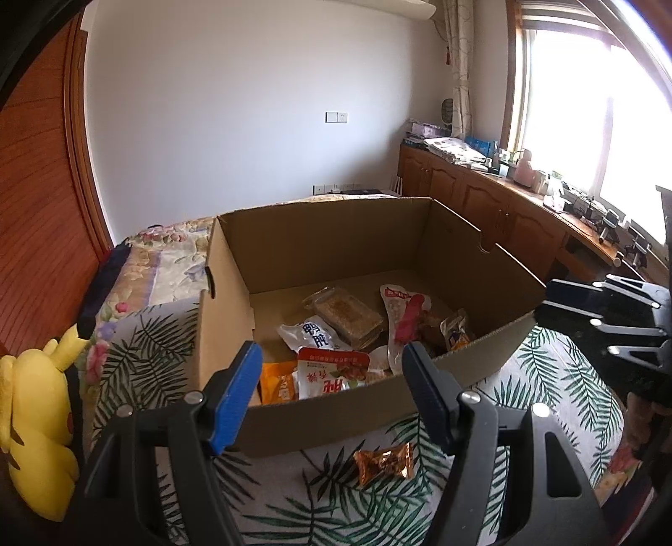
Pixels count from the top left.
**Can you tell me which is farther away, pixel (212, 91) or pixel (350, 102)?**
pixel (350, 102)

**Pixel (332, 59) is how far from the camera, in m? Just the number.**
1.38

**camera distance: pixel (526, 124) less than pixel (372, 470)? Yes or no?**
no

**Distance of pixel (332, 59) relative to pixel (372, 470), in m? Just the number.**
2.16

**Which is closer to the camera if you compare pixel (160, 148) and pixel (226, 400)?**
pixel (226, 400)

**Say how far pixel (160, 148) is from pixel (226, 400). In m, please. Just the number.**
2.03

